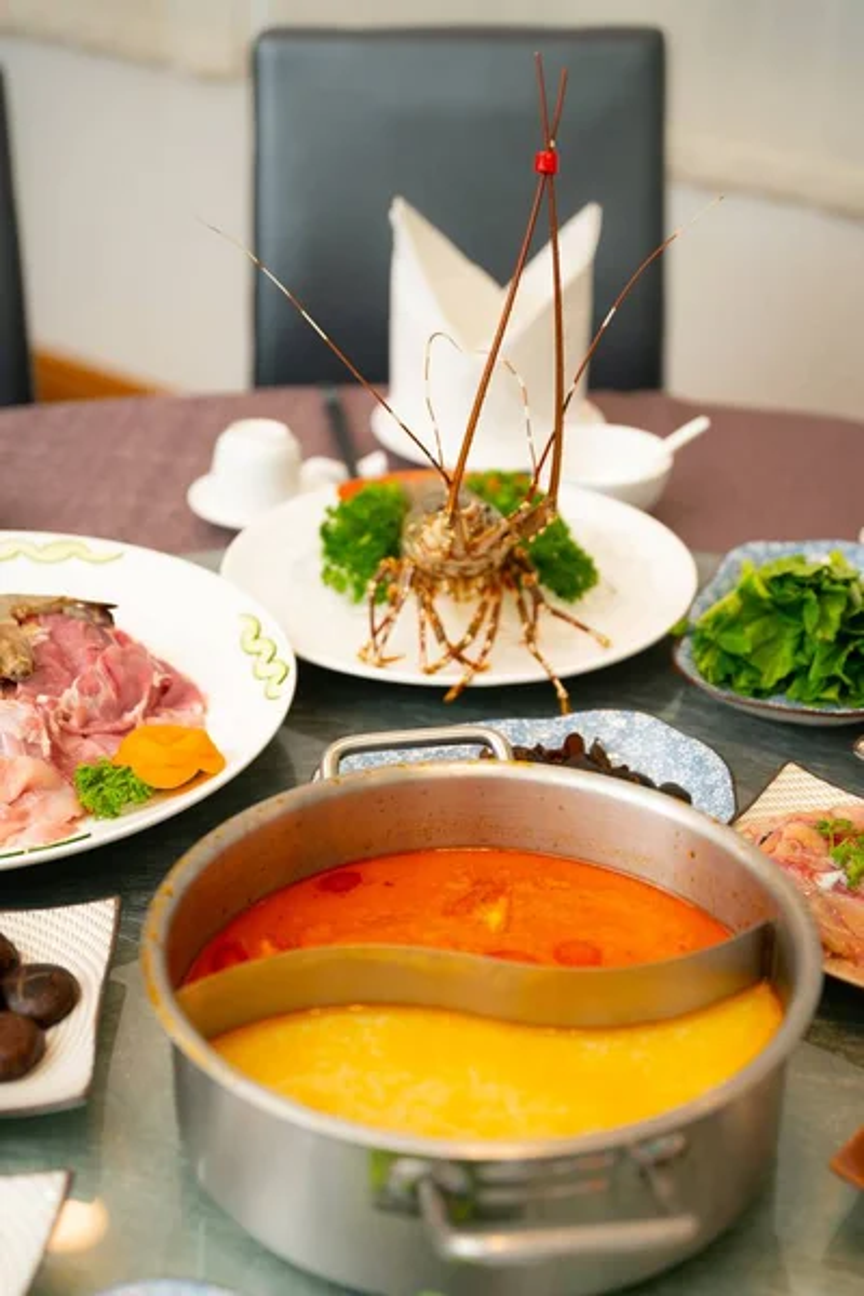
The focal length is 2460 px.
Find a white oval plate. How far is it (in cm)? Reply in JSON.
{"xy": [608, 608], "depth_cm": 170.2}
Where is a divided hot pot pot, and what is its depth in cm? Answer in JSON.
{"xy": [467, 1182], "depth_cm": 107.6}
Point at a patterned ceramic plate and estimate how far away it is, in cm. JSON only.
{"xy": [614, 737], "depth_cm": 150.9}
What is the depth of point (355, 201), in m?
2.27
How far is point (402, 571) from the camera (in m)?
1.63
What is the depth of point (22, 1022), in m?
1.23
